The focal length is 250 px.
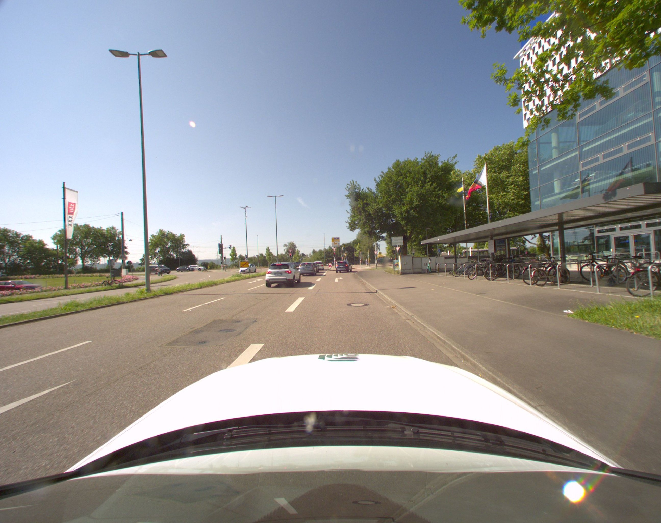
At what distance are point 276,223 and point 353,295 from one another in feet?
104

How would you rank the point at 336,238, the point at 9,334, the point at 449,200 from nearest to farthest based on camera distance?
the point at 9,334 → the point at 449,200 → the point at 336,238

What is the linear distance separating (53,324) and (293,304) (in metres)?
6.58

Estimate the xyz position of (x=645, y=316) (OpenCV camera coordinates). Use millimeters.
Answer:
(5689, 1009, 4530)

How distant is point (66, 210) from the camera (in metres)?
25.2

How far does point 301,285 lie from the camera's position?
53.3 ft

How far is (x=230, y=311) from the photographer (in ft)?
26.1

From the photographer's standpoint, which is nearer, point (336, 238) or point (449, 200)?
point (449, 200)

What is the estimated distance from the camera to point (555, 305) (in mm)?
6302

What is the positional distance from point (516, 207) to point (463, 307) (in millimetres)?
44200

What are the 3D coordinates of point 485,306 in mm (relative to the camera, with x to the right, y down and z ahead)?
(4091, 1252, 6735)

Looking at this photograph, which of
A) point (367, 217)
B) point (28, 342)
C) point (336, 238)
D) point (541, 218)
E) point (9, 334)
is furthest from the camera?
point (336, 238)

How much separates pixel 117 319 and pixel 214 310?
8.27 ft

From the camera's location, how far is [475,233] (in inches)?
509

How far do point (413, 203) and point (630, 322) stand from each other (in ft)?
54.7

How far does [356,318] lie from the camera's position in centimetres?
651

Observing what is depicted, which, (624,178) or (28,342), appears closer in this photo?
(28,342)

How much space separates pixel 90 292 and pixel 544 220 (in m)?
32.4

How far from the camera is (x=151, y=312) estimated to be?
8.17m

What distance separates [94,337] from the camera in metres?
5.36

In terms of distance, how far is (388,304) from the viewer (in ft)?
28.4

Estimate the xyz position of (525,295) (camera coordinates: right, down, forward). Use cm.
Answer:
(604, 111, 786)
